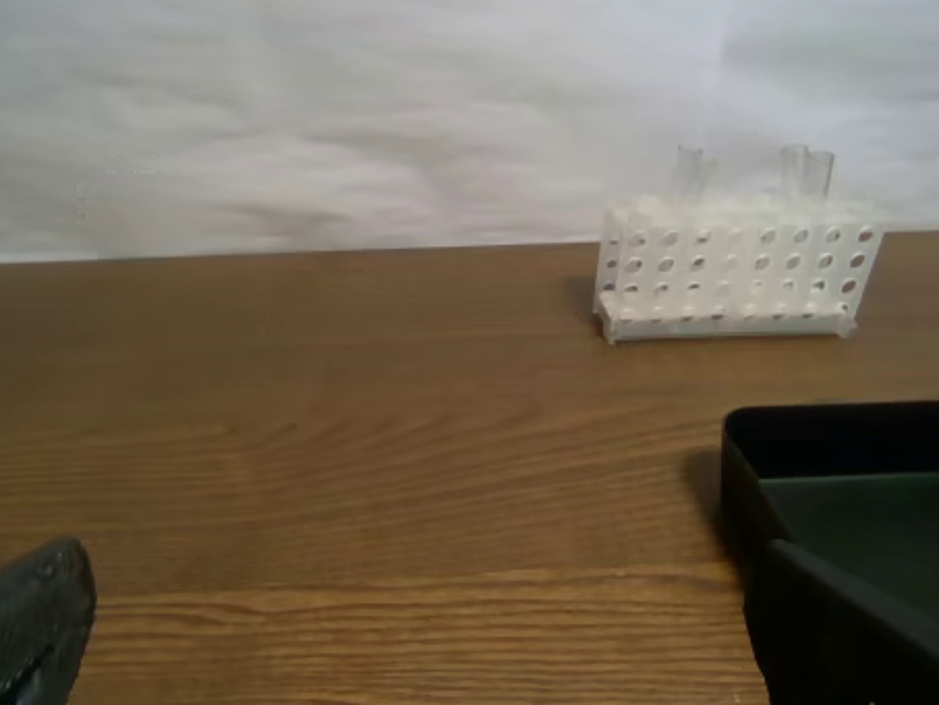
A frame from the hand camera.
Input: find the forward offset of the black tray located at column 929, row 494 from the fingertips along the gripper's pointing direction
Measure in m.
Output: Approx. 0.214 m.
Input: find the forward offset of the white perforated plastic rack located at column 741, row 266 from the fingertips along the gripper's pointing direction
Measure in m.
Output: Approx. 0.370 m.
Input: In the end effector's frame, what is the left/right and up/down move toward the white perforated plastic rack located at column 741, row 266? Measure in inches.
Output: It's 7.8 in right and 3.5 in down.
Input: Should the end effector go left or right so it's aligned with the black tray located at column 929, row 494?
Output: Hmm, right.
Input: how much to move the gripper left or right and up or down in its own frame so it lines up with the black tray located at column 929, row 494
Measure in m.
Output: The gripper should go 0.251 m right and 0.153 m down.
